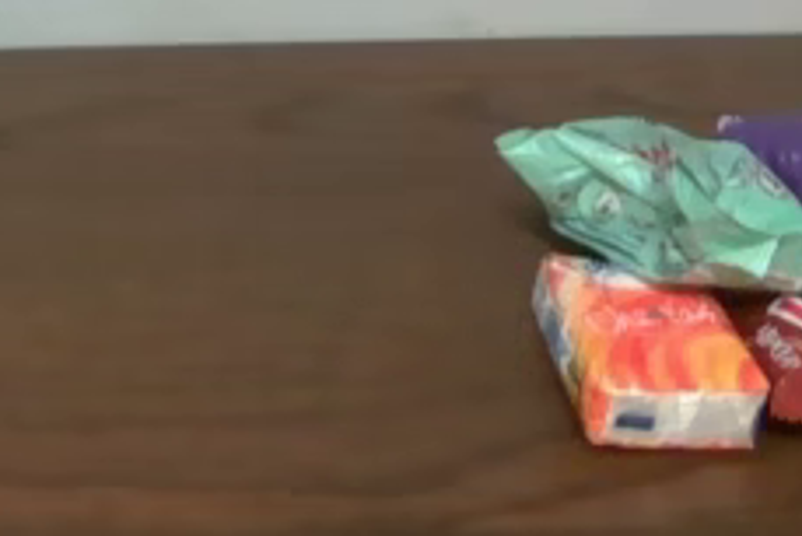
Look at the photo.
breadth of the small orange packet located at (660, 373) = 0.06 meters
the green packet located at (667, 201) to the small orange packet located at (660, 373) dist = 0.06 meters
the small orange packet located at (660, 373) camera depth = 0.34 meters
